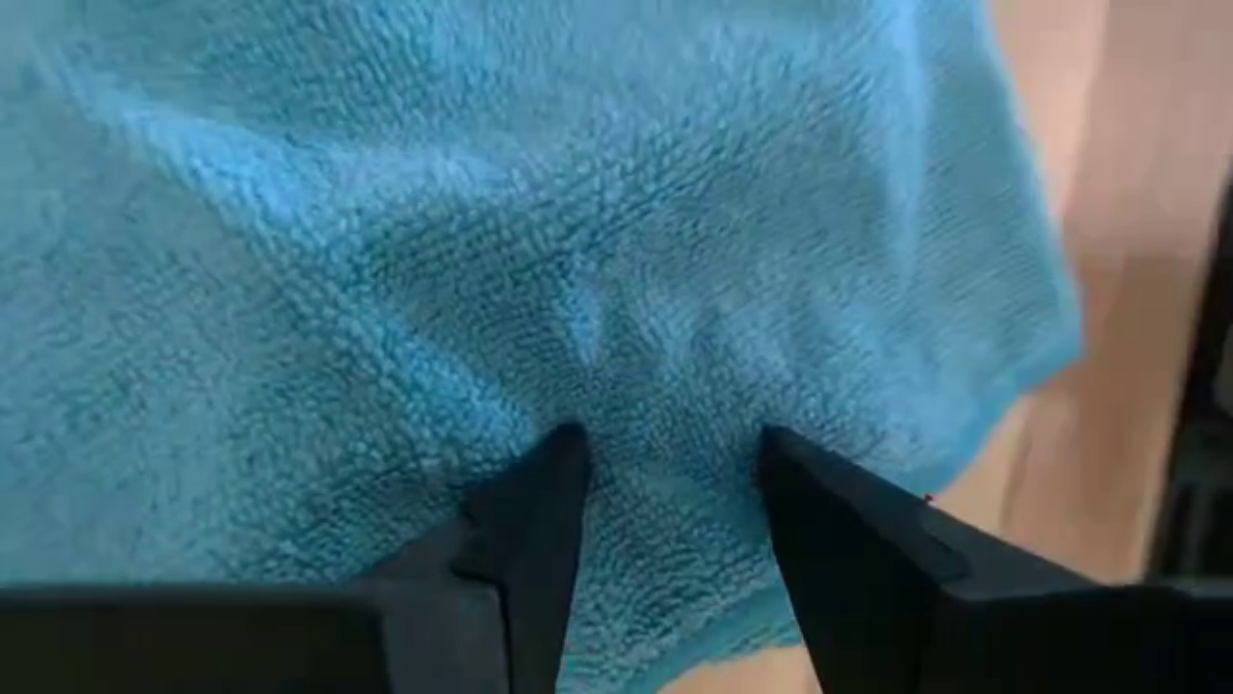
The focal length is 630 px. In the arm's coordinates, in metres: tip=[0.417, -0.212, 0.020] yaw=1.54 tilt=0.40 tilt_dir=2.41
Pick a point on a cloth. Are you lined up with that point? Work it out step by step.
Cloth: at (663, 417)
Spot straight below the gripper: (678, 461)
Gap right in the image: about -0.003 m
Gap up in the image: about 0.008 m
Image right, in the arm's axes = (cos(yaw), sin(yaw)) = (cos(1.54), sin(1.54)) = (0.031, 1.000)
Image up, in the arm's axes = (-sin(yaw), cos(yaw)) = (-1.000, 0.031)
Move = gap right * image right + gap up * image up = -0.003 * (0.031, 1.000) + 0.008 * (-1.000, 0.031) = (-0.008, -0.003) m
Target = tip + move = (0.417, -0.212) + (-0.008, -0.003) = (0.409, -0.215) m
Length of the move = sqrt((-0.008)^2 + (-0.003)^2) = 0.009 m
Lined up (within 0.02 m)? 0.009 < 0.02, so yes
